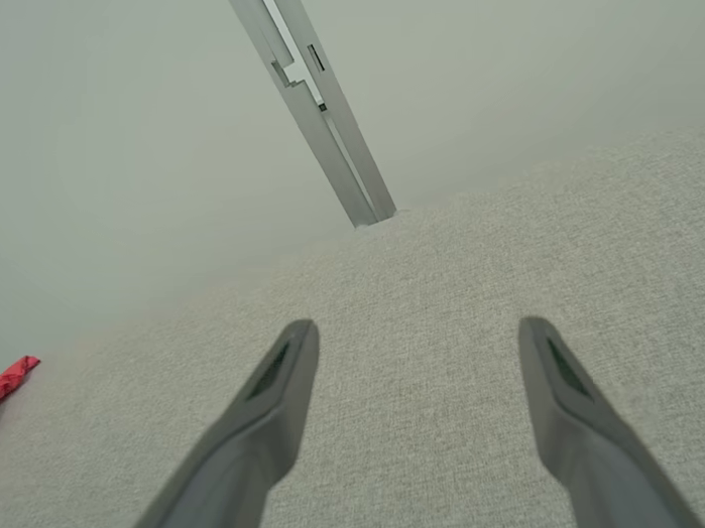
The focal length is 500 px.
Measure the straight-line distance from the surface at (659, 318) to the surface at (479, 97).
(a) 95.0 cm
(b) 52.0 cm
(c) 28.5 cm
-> b
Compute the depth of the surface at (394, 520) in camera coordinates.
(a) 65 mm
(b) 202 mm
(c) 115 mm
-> b
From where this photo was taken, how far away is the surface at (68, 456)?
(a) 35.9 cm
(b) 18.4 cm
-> a
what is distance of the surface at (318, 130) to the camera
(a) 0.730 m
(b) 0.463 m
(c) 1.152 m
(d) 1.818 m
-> a
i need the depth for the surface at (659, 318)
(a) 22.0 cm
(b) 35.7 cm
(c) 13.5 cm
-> a
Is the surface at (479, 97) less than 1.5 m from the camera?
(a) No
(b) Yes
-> b
